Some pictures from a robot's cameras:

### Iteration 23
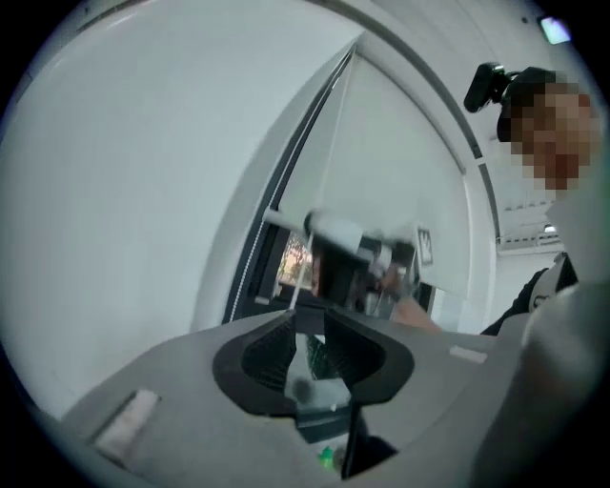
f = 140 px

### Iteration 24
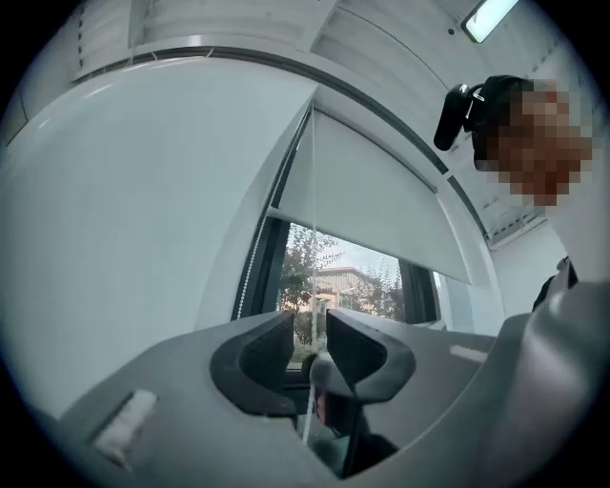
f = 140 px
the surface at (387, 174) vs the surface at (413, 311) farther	The surface at (387, 174).
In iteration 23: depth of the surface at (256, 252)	28cm.
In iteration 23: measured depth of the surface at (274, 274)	32cm.
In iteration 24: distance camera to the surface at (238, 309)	25cm.
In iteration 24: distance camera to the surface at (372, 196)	61cm.
